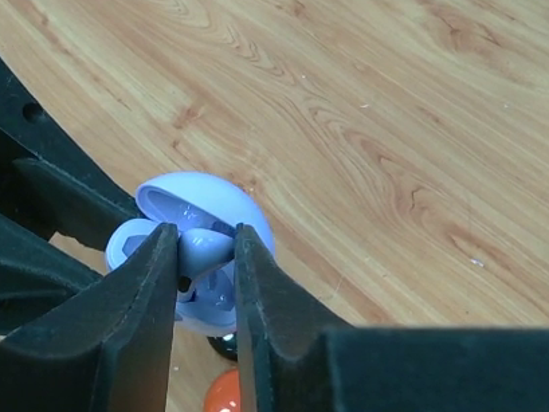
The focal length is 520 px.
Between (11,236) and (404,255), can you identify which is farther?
(404,255)

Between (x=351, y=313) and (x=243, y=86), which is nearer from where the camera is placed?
(x=351, y=313)

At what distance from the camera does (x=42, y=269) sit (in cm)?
15.8

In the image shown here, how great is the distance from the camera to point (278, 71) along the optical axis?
1.622ft

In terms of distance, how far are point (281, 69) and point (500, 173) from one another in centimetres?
21.3

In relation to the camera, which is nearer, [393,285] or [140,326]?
[140,326]

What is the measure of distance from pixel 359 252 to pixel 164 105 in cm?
21.8

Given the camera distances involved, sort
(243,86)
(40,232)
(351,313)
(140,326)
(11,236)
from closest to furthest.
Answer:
(140,326)
(11,236)
(40,232)
(351,313)
(243,86)

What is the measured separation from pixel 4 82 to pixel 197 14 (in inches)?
15.80

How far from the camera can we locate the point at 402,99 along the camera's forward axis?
481 mm

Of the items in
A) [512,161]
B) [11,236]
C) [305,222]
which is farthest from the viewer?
[512,161]

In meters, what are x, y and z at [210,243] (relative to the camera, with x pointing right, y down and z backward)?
(-0.018, 0.010, -0.143)

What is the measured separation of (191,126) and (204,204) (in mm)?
319

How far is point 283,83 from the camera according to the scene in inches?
19.15

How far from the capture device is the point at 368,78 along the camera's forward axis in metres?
0.493

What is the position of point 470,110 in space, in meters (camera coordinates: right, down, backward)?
(0.174, -0.086, -0.476)

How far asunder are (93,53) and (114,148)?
12.5cm

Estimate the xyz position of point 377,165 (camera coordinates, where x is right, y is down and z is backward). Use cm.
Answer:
(8.5, -3.4, -44.3)

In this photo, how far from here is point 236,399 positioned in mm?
327

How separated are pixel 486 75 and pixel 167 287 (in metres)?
0.455

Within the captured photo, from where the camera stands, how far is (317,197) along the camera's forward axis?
0.426m

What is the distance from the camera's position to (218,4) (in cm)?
54.2

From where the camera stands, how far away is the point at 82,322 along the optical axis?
79 millimetres
